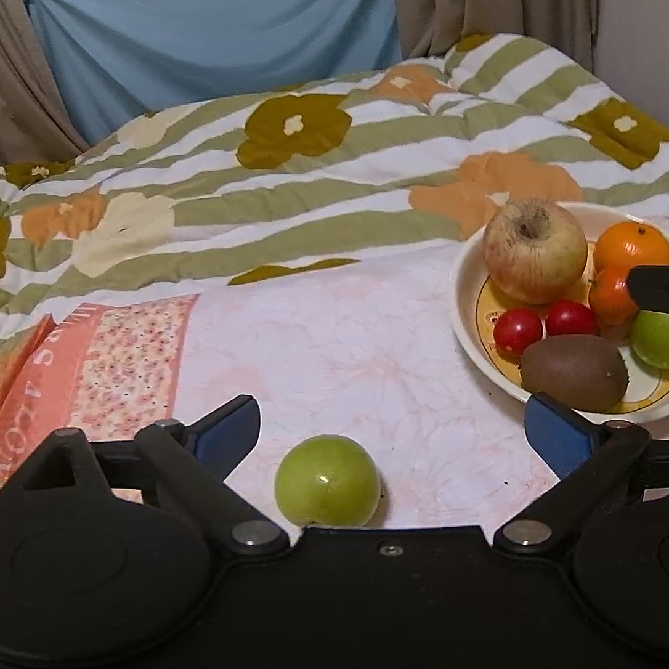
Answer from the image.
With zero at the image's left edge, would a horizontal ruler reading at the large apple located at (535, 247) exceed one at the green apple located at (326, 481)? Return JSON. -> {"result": "yes"}
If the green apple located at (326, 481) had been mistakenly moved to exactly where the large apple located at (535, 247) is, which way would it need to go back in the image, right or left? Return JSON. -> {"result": "left"}
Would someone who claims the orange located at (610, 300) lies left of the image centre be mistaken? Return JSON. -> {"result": "yes"}
